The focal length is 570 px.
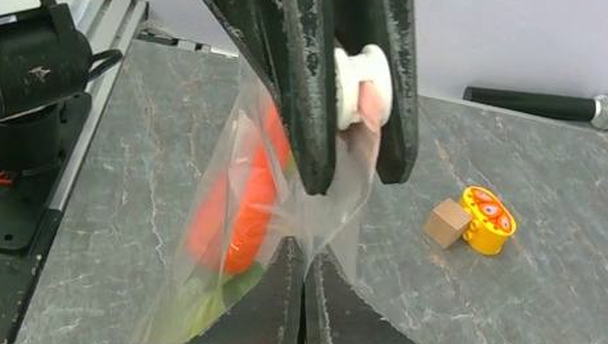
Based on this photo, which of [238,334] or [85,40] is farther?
[85,40]

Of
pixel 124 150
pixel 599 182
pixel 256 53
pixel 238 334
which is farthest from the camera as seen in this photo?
pixel 599 182

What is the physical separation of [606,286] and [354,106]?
1.825ft

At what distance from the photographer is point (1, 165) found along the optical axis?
45.6 centimetres

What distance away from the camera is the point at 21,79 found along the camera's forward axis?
38.5 cm

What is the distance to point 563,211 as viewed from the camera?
63.2 cm

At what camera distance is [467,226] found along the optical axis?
1.777 feet

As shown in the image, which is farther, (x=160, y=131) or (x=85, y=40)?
(x=160, y=131)

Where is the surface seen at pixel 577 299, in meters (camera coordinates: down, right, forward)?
(0.123, 0.262, 0.538)

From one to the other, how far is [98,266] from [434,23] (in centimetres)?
52.7

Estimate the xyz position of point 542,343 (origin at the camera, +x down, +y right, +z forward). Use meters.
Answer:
(0.150, 0.209, 0.490)

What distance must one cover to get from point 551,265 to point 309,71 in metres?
0.533

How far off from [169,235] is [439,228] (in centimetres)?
24.9

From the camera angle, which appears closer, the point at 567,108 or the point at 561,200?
the point at 561,200

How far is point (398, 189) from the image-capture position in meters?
0.590

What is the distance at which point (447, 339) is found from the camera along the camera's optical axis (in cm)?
47.0

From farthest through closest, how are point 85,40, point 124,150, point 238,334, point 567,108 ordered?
point 567,108, point 124,150, point 85,40, point 238,334

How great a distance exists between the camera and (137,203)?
493 millimetres

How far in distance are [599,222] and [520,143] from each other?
13.4 centimetres

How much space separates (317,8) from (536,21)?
0.731 m

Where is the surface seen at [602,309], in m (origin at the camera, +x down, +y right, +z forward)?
(0.131, 0.286, 0.536)

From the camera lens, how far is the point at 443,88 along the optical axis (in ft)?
2.707

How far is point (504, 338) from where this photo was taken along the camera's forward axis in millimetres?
484
